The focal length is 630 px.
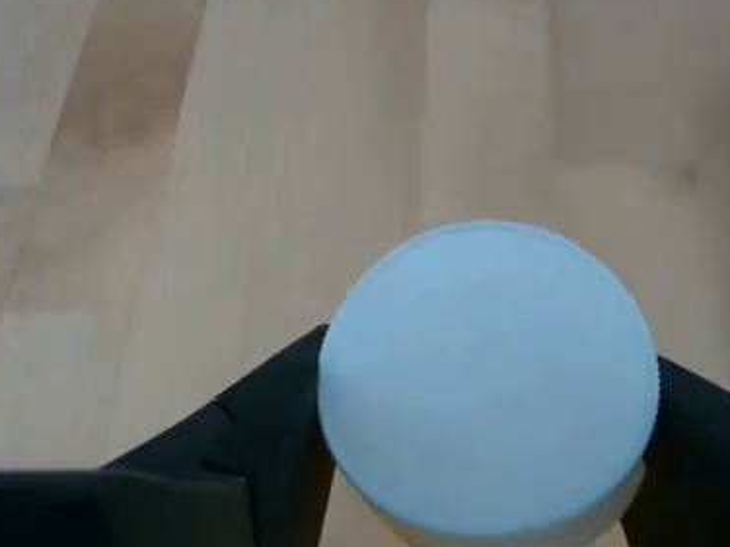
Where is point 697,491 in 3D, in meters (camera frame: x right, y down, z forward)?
(0.037, 0.024, 0.068)

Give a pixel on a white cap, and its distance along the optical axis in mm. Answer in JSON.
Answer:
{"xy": [489, 380], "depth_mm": 80}

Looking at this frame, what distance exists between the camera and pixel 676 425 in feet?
0.239

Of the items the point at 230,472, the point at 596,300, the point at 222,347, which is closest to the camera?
the point at 230,472

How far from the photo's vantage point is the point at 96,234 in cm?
22.6

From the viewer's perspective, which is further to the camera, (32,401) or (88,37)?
(88,37)

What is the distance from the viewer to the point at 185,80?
0.815 feet

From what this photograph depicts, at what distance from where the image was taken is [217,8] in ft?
0.859

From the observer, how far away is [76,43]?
0.864 feet

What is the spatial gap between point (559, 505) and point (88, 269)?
191mm

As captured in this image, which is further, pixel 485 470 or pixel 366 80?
pixel 366 80

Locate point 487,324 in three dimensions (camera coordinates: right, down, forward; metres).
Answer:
(0.016, 0.007, 0.083)

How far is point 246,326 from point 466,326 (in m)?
0.133

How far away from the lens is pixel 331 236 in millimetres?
214

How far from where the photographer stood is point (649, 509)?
0.080m

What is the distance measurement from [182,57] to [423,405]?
0.217m

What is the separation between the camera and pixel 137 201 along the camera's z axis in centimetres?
23.0

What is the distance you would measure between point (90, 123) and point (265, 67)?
7.0cm
